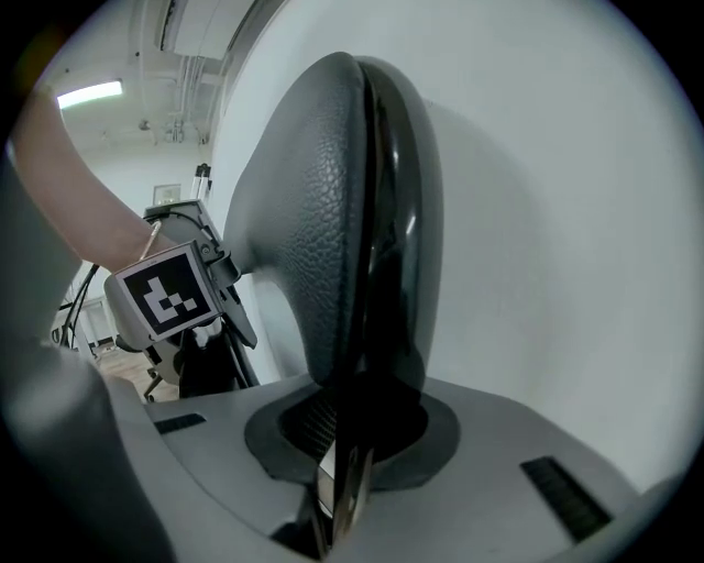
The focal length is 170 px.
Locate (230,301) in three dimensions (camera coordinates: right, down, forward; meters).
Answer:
(-0.149, 0.024, 0.175)

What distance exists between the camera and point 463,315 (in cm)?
7.9

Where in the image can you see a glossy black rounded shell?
(396, 231)

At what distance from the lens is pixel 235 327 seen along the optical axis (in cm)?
17.8

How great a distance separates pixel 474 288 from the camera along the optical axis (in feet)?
0.239

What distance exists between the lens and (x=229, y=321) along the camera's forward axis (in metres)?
0.172

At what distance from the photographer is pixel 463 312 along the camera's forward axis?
7.8 centimetres

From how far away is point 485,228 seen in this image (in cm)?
6.3

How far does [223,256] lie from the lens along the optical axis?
16.1 centimetres

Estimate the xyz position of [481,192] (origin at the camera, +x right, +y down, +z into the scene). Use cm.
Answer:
(5.9, -4.1, 6.0)

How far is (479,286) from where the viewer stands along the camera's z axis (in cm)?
7.1

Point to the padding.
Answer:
(314, 220)
